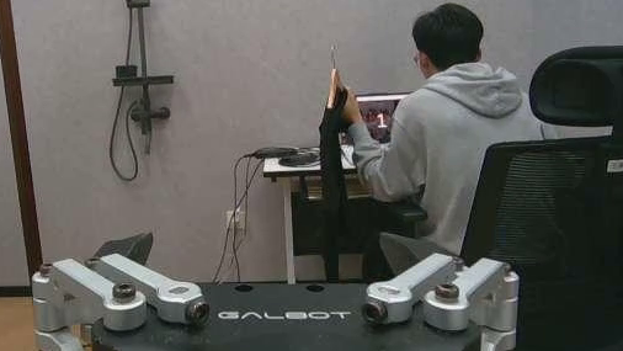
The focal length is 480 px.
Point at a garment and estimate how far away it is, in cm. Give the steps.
Position in the image: (469, 108)
Endpoints: (397, 198), (502, 69)
Size in the image = √((502 − 397)² + (198 − 69)²) = 166 px
Physical size ≈ 44.5 cm
Distance = focal length × physical size ÷ size in the image = 480 × 44.5 ÷ 166 = 128.7 cm
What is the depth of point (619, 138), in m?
0.92
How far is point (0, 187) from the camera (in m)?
2.47
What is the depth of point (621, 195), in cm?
103.0
